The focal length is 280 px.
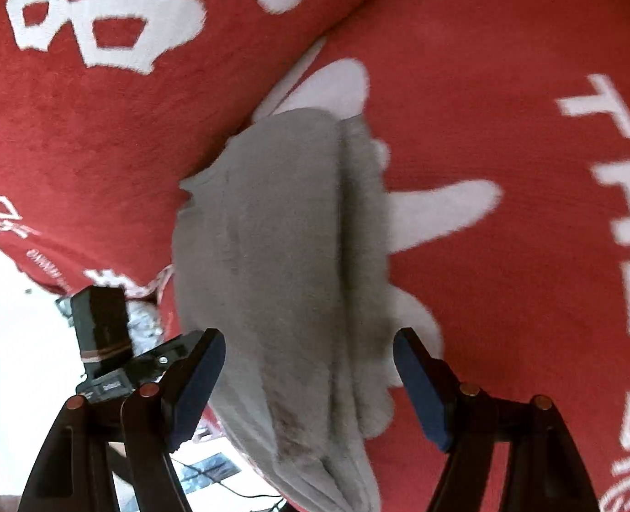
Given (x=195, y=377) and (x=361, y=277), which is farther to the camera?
(x=361, y=277)

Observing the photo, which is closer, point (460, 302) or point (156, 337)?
point (460, 302)

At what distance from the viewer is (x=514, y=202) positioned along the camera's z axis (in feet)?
0.24

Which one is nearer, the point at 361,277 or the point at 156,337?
the point at 361,277

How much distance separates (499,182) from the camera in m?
0.08

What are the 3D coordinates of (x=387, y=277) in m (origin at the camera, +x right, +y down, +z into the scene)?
(0.031, 0.009, 0.119)

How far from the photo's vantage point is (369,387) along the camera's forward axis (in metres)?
0.13

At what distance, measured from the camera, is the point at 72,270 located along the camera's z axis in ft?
1.67

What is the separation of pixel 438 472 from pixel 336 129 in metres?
0.17

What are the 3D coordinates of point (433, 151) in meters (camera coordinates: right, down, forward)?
(0.045, -0.040, 0.096)

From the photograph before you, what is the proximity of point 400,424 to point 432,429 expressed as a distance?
5.3 centimetres

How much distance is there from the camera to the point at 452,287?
0.10m

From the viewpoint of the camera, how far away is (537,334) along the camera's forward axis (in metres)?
0.07

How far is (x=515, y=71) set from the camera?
0.208 feet

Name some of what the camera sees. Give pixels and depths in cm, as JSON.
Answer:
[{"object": "red cloth", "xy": [498, 131], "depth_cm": 7.4}]

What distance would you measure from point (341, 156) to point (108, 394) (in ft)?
0.88

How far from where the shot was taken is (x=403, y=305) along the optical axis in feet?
0.37
